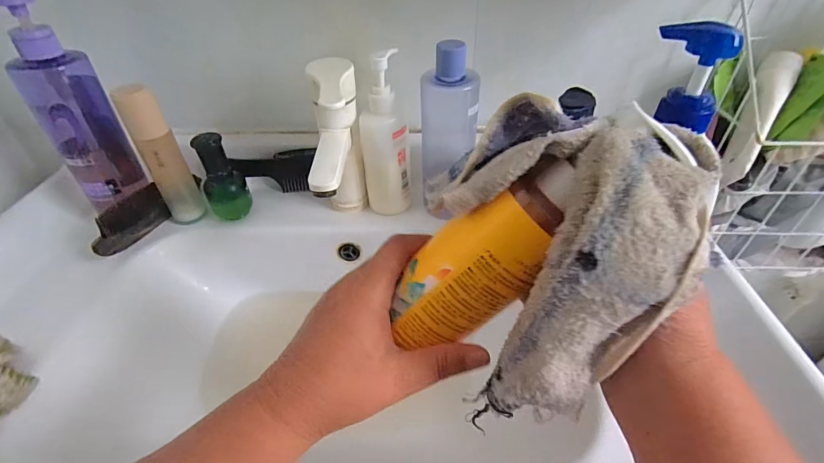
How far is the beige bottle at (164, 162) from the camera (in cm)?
46.5
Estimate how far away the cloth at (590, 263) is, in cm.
20.7
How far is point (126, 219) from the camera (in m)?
0.466
